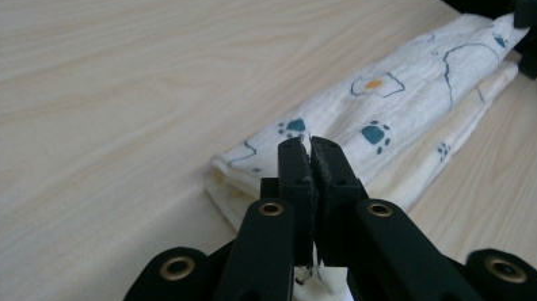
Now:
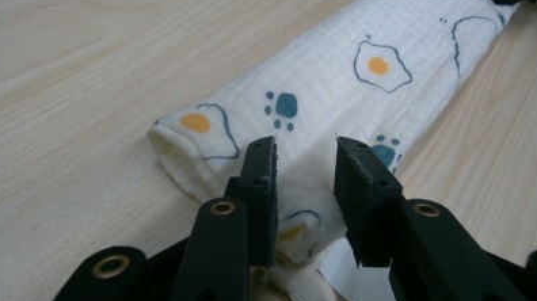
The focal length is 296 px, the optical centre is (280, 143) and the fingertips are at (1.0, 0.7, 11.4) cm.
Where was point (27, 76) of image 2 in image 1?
[120, 141]
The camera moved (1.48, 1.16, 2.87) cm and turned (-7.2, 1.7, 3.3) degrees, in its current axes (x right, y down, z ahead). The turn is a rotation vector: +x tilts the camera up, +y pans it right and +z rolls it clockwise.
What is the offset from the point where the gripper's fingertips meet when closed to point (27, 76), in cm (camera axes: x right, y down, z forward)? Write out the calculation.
Match in image 1: (120, 141)
Lens distortion: small
With the camera's turn undone = (120, 141) rotated by (7.2, -1.7, -3.3) degrees = (106, 113)
Parallax in x = 106 - 27 = 79 px
Pixels from centre = 106 - 280 = -174 px
Depth = (focal length * move right - pixels from centre * move ahead) / parallax = (296 * 1.48 - (-174) * 2.87) / 79 = (438.08 - (-499.38)) / 79 = 937.46 / 79 = 11.9 cm
Right of the camera = (x - centre x) * depth / focal length = (27 - 280) * 11.9 / 296 = -10.2 cm
Down from the camera = (y - centre y) * depth / focal length = (76 - 143) * 11.9 / 296 = -2.7 cm
Offset = (right, down, depth) - fingertips = (-10.2, -2.7, 11.9) - (1.0, 0.7, 11.4) = (-11.2, -3.4, 0.5) cm
Between the fingers? no
